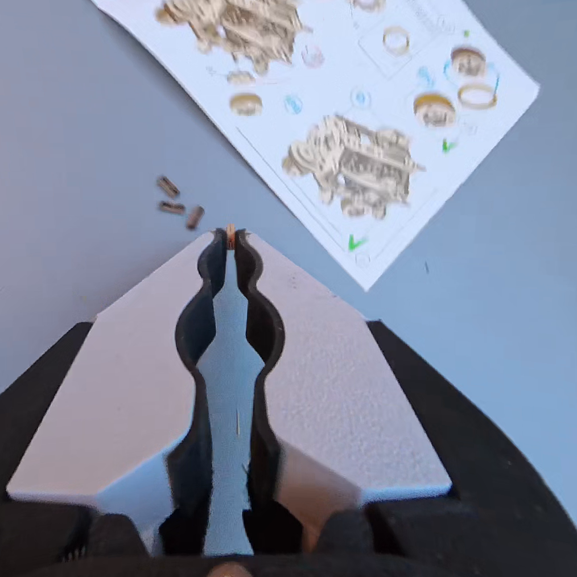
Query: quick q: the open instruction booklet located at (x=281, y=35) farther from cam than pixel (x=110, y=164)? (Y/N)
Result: Y
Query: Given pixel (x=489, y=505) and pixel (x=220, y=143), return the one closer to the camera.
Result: pixel (x=489, y=505)
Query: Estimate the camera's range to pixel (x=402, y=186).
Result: roughly 20.1 cm
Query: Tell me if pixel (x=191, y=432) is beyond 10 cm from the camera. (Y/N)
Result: N
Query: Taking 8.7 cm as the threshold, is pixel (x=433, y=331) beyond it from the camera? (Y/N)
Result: Y
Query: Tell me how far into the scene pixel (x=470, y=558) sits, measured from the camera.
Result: roughly 6.1 cm
